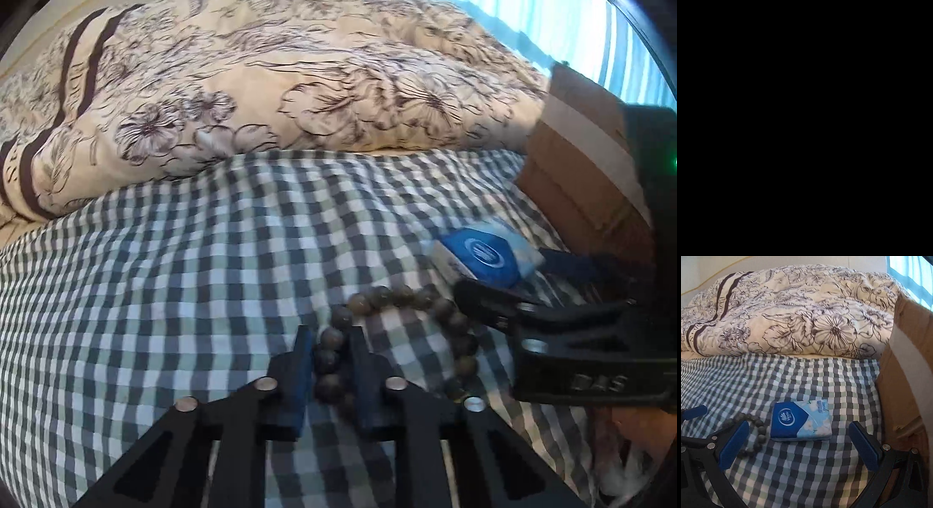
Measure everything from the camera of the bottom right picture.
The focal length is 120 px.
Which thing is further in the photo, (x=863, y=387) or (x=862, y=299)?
(x=862, y=299)

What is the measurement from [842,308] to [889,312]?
0.14 metres

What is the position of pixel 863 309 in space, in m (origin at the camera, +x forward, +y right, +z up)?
(0.231, 0.142, 0.179)

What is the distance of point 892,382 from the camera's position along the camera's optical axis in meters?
0.12

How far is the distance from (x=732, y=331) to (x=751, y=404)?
0.719ft

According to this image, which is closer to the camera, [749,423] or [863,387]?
[749,423]

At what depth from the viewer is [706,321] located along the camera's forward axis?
1.279 ft

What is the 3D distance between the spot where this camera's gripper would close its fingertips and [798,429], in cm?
1.3

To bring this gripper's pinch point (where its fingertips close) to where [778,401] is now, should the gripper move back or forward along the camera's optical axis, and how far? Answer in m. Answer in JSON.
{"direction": "forward", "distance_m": 0.050}

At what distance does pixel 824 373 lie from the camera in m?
0.21

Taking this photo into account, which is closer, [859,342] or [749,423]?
[749,423]

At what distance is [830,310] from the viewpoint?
9.02 inches

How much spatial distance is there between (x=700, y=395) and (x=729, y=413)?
121 mm

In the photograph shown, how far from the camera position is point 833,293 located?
1.000 ft

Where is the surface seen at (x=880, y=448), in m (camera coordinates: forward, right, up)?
(0.066, 0.055, -0.047)

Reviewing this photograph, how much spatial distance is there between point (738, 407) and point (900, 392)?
0.23 metres

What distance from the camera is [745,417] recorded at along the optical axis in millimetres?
160

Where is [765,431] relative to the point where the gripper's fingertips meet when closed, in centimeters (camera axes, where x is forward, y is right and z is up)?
(1.8, -4.9, -2.5)

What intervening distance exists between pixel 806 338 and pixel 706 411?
0.814 feet

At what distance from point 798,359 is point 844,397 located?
12.3 centimetres

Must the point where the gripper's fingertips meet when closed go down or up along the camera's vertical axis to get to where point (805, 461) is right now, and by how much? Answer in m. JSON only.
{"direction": "down", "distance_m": 0.050}

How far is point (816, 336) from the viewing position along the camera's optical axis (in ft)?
0.74

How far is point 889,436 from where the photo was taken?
0.353 feet

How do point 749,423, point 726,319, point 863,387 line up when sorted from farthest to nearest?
1. point 726,319
2. point 863,387
3. point 749,423

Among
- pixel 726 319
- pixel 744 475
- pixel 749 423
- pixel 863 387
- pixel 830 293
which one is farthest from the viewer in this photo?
pixel 726 319

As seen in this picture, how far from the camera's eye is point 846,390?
0.18 metres

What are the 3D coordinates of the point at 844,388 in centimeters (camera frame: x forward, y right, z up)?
(18.6, 6.0, -1.0)
